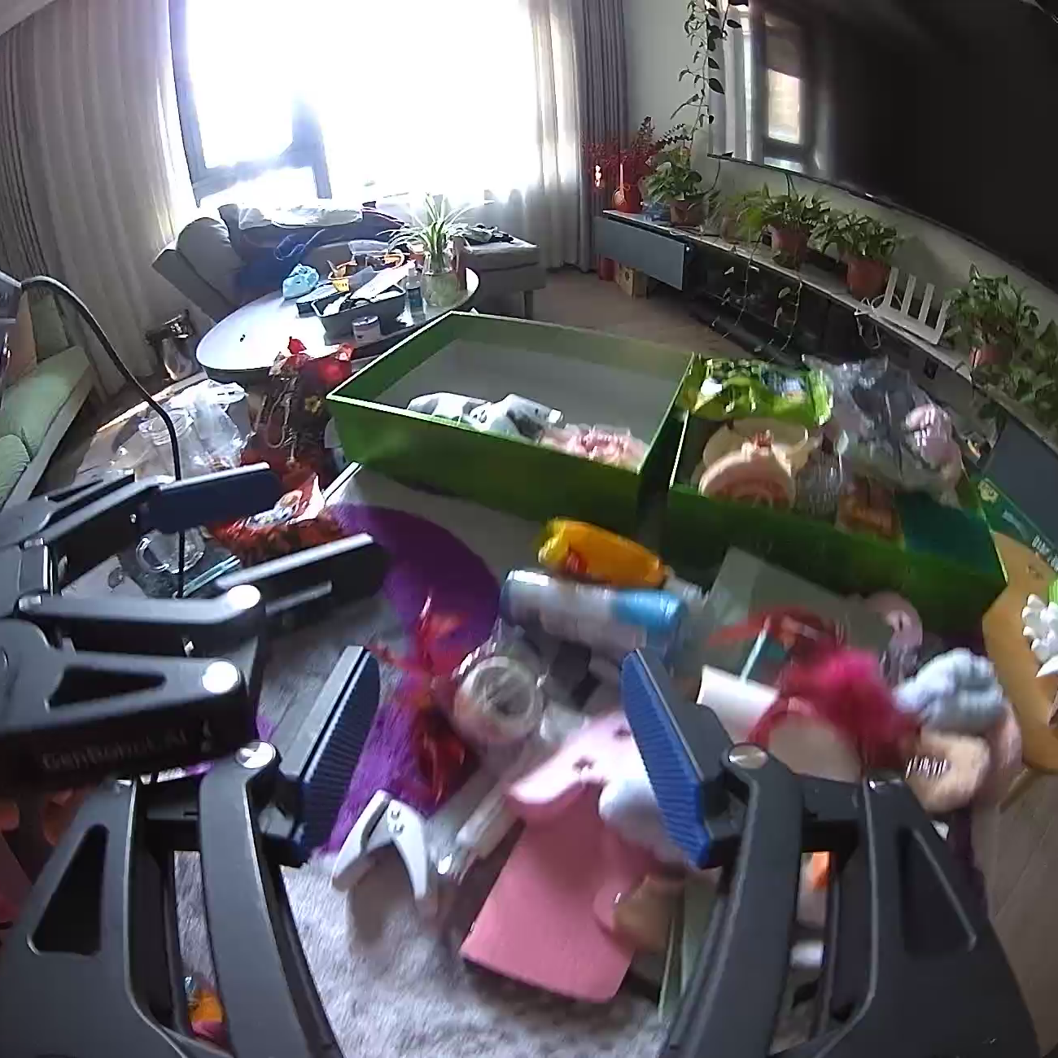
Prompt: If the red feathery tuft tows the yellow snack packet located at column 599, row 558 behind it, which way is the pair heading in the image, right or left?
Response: right

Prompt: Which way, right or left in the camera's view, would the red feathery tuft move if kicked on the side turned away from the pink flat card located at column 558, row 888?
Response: left

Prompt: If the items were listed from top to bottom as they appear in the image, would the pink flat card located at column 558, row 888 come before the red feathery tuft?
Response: no

